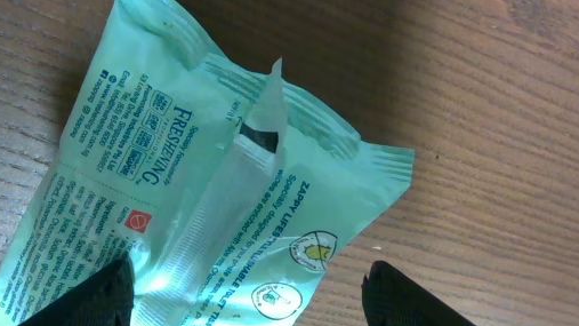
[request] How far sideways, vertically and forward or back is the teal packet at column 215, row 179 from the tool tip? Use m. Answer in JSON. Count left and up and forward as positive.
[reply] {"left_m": 0.01, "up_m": 0.03, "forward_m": 0.00}
